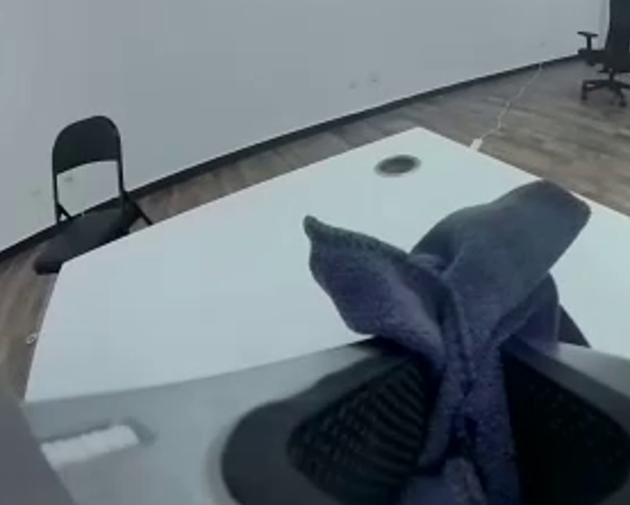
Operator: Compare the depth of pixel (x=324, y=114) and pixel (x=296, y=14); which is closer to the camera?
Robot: Pixel (x=296, y=14).
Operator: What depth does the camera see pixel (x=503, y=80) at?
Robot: ~9.5 ft.
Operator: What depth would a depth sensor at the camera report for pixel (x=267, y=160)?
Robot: ~8.4 ft.
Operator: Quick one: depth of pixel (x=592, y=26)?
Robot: ~9.0 ft.
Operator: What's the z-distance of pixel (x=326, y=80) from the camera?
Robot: ~8.5 ft.
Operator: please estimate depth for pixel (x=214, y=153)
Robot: ~8.8 ft.
